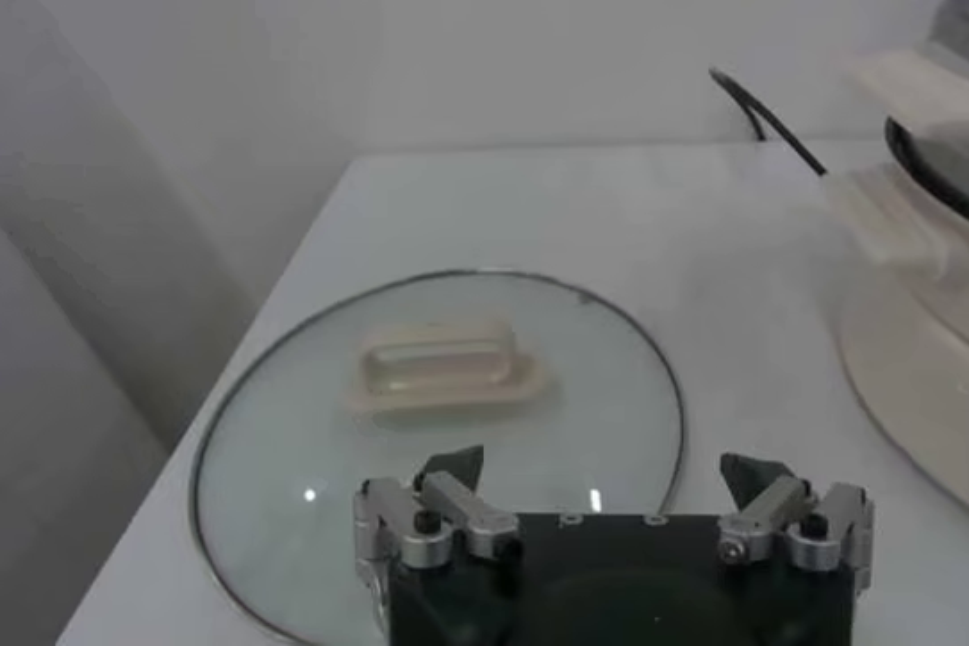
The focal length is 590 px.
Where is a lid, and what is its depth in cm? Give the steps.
Location: (582, 439)
Edge pixels: (200, 547), (648, 337)
Span in pixels = √((648 − 200)² + (547 − 337)²) = 495 px
True span ≈ 27.8 cm
Depth = focal length × true span / span in pixels = 590 × 27.8 / 495 = 33.1 cm
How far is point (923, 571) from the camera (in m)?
0.278
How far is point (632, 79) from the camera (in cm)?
59.5
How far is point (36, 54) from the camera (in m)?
0.549
